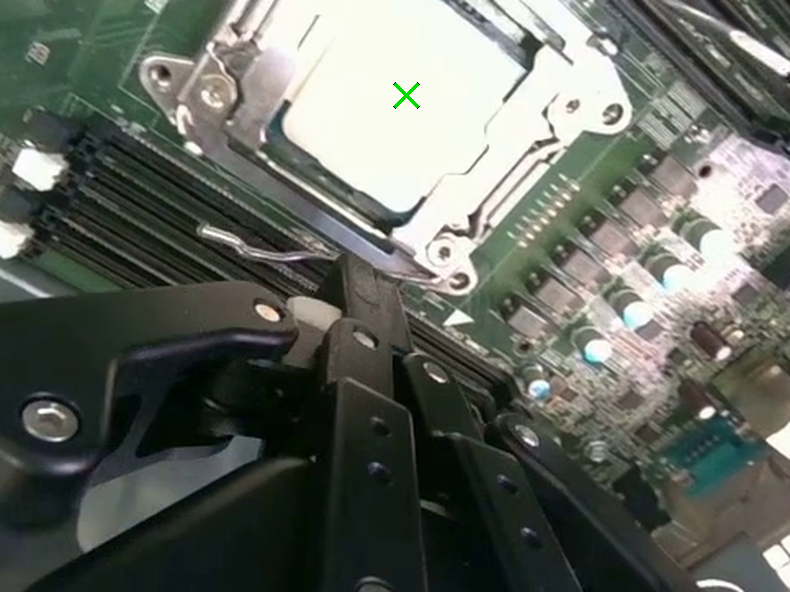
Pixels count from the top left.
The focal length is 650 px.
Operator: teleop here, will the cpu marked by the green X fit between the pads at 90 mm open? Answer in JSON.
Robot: {"result": true}
